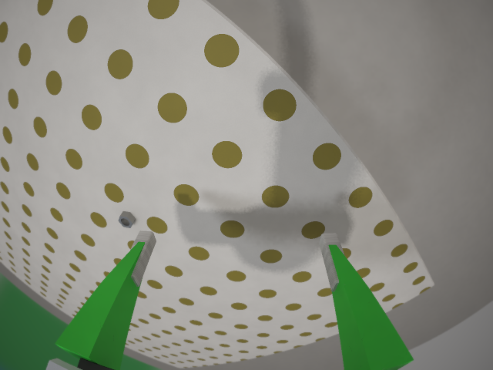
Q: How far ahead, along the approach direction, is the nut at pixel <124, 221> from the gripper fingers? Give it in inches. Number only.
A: 2.6
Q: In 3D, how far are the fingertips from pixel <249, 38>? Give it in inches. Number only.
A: 5.3
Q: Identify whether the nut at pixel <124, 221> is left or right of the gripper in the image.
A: left
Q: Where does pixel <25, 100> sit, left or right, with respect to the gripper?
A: left
